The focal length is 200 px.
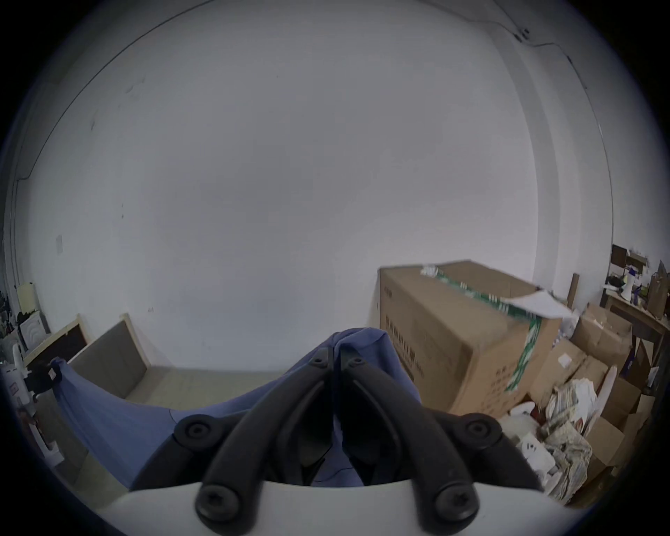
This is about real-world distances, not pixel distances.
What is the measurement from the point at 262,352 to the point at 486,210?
1.49m

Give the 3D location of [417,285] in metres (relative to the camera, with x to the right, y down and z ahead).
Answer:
(0.298, 0.062, 0.678)

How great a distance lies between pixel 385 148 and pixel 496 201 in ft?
2.60

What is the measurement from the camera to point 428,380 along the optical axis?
483 mm

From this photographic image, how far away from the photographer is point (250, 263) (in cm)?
81.4

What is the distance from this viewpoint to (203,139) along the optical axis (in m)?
0.64

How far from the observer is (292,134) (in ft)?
2.31

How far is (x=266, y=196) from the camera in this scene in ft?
2.48

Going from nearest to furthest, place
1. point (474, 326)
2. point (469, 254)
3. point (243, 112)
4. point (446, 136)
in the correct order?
point (474, 326), point (243, 112), point (446, 136), point (469, 254)

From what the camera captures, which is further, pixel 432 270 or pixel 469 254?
pixel 469 254

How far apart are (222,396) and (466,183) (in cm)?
165.7

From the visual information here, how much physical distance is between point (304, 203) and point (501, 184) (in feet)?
3.97

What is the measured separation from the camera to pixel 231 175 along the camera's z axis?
2.328 ft

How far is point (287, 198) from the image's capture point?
770 millimetres

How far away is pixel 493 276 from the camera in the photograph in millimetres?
669

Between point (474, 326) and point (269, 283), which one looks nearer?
point (474, 326)

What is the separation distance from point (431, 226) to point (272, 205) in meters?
0.74

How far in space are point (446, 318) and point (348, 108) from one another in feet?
2.98

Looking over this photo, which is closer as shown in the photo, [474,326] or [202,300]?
[474,326]

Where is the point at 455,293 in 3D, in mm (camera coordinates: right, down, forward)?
(398, 82, 574)

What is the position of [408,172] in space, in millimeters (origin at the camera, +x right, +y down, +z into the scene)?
(339, -443, 805)

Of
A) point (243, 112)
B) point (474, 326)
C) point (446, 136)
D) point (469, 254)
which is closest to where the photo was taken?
point (474, 326)

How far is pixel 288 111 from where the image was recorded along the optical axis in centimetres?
67.0
